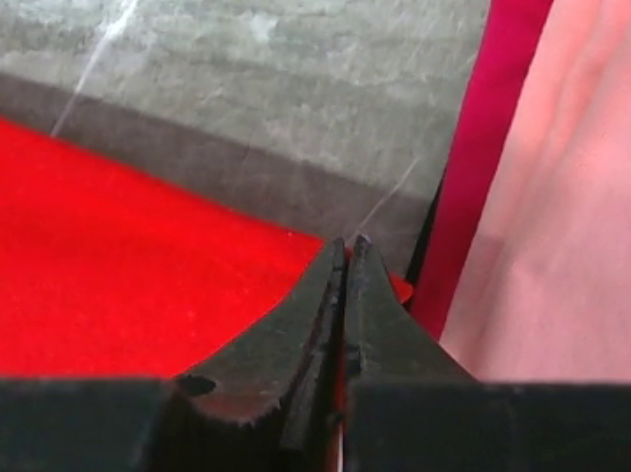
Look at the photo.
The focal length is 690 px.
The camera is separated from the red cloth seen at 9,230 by 209 millimetres.
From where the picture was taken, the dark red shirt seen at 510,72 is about 180 millimetres away.
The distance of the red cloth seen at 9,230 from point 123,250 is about 33 millimetres.
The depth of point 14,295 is 213 millimetres.
